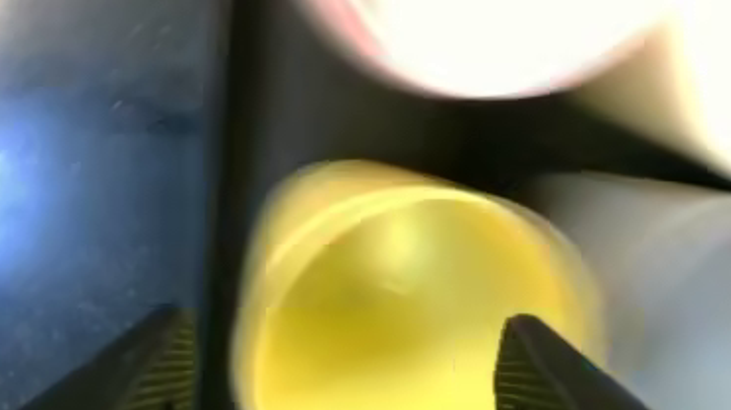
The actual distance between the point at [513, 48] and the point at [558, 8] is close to 1.3 centimeters.
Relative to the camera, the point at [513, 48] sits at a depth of 12.7 centimeters.
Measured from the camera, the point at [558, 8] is 12.9 centimeters away.
